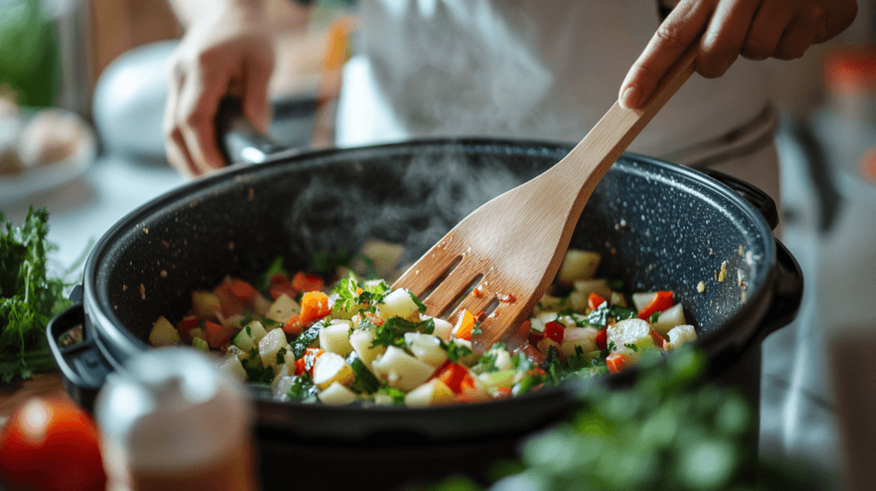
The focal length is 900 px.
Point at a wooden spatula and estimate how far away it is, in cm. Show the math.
Position in the image: (526, 228)
Endpoints: (440, 315), (695, 50)
Size in the image = √((695 - 440)² + (315 - 50)²) = 368 px
Physical size ≈ 17.1 cm
Depth = focal length · physical size / size in the image = 900 · 17.1 / 368 = 41.8 cm
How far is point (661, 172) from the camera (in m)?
0.43
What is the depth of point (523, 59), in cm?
53.8
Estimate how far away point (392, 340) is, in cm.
37.7
